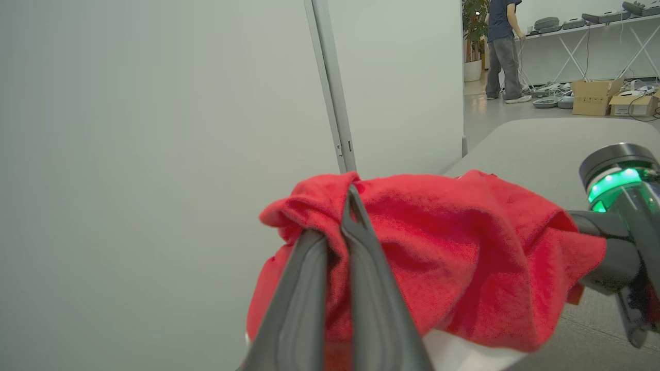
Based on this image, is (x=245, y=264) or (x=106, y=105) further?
(x=245, y=264)

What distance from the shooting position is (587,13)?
8.530ft

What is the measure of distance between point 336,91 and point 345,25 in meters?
0.188

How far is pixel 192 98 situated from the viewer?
0.474 metres

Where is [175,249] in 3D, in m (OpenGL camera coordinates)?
(-0.312, -0.147, -0.491)

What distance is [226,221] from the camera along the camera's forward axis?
55.8 cm

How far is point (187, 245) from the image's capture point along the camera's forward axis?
507 millimetres

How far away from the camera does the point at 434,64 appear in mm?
1108

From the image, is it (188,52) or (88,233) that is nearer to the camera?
(88,233)

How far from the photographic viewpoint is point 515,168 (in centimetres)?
69.6

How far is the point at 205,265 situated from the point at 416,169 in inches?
35.34

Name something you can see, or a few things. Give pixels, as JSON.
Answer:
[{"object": "person", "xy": [502, 47]}]

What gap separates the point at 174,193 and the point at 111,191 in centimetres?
9.8

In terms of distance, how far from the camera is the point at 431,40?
42.03 inches

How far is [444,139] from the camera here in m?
1.294

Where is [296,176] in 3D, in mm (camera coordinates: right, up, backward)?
(-96, -2, -682)

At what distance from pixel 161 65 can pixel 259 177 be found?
11.53 inches

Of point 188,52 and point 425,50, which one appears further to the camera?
point 425,50
